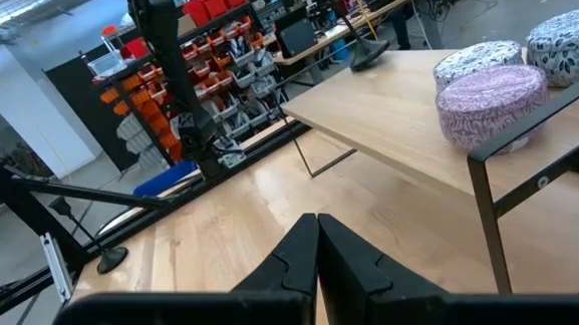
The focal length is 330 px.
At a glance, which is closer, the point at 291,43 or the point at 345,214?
the point at 345,214

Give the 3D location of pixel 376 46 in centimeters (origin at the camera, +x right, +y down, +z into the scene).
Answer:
(13.3, -17.7, 50.1)

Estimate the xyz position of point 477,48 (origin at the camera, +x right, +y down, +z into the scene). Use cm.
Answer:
(15.6, -9.4, 27.3)

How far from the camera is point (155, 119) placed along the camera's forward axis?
8.731ft

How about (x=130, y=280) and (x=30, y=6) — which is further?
(x=30, y=6)

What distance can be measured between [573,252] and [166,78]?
0.667m

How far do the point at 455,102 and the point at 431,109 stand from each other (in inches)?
3.77

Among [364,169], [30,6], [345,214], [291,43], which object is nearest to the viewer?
[345,214]

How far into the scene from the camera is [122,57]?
2.592 meters

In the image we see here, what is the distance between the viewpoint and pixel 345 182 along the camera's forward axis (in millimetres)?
544

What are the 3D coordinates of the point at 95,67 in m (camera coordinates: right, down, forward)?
(-1.576, -0.771, 2.610)

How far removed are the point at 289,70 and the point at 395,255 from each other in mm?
2345

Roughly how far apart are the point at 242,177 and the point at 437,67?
1.789 feet

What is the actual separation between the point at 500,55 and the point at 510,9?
4002 millimetres

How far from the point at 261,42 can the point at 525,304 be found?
2.551 m

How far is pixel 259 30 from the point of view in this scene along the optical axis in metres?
2.404

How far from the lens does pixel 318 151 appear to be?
68.5cm

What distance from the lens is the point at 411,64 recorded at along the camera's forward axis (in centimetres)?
43.1

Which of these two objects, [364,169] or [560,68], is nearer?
[560,68]

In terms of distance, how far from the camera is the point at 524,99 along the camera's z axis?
19.0 centimetres

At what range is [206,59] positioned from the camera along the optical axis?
2364 millimetres

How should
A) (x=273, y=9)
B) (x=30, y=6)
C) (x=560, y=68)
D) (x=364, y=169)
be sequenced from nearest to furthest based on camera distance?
1. (x=560, y=68)
2. (x=364, y=169)
3. (x=273, y=9)
4. (x=30, y=6)

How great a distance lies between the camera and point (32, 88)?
425.3 cm
